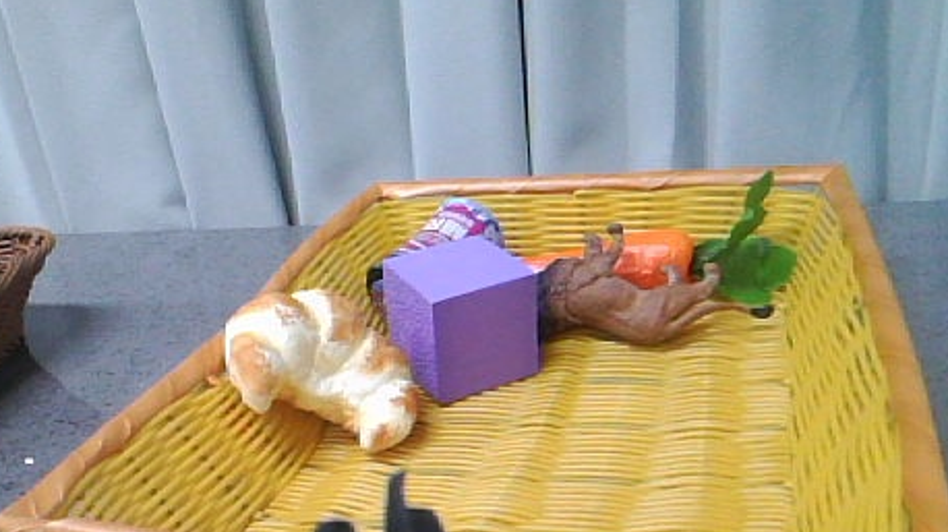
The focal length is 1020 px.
(1) What's the as-the-crow-flies distance from the croissant at pixel 305,348 to the purple block at pixel 460,299? Roughly is fine. Reply in plain English.
Solution: roughly 8 cm
(2) I'd like the real length of the croissant at pixel 305,348, please. Roughly is fine. Reply in plain English.
Solution: It measures roughly 10 cm.
(3) how wide the croissant at pixel 305,348 is? Roughly is fine. Reply in plain English.
Solution: About 6 cm, judging by the image.
